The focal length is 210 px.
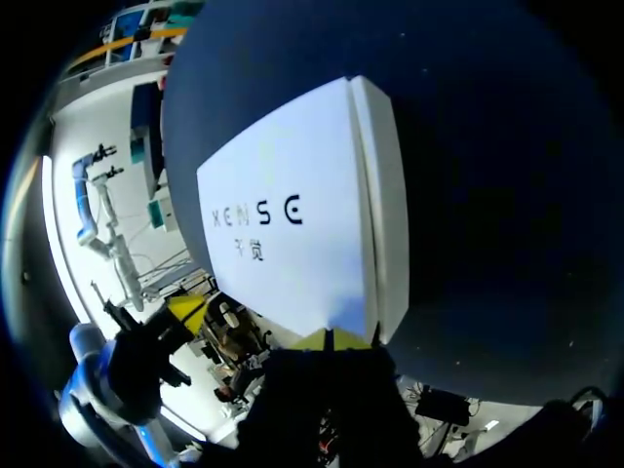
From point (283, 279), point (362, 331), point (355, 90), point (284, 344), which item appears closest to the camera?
point (355, 90)

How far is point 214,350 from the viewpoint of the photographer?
2492 mm

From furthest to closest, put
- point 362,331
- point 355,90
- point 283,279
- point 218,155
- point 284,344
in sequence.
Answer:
1. point 284,344
2. point 218,155
3. point 283,279
4. point 362,331
5. point 355,90

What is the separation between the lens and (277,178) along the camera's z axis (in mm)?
98

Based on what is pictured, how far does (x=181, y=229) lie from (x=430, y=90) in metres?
0.693

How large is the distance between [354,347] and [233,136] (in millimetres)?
233

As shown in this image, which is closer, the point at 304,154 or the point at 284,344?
the point at 304,154

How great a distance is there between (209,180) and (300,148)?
0.120 m

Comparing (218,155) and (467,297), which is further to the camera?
(218,155)

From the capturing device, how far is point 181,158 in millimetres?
338

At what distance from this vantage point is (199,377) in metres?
2.571

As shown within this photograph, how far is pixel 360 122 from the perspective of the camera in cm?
7.1

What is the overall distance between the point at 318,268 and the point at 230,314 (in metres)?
2.233

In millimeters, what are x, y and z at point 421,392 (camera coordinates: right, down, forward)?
(484, 719, 760)

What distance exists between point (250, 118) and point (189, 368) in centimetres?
389.3

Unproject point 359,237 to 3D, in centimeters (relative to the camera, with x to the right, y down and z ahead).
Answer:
(1.4, -0.5, 8.3)

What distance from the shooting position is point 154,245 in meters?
2.083

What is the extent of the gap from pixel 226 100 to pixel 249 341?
3.000 metres

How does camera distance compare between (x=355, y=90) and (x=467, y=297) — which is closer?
(x=355, y=90)

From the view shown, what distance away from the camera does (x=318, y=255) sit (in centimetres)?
9.4

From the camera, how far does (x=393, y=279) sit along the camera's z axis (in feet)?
0.322

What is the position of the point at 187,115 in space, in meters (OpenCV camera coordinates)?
(-0.264, -0.257, 0.258)

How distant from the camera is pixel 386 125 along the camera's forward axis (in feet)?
0.268
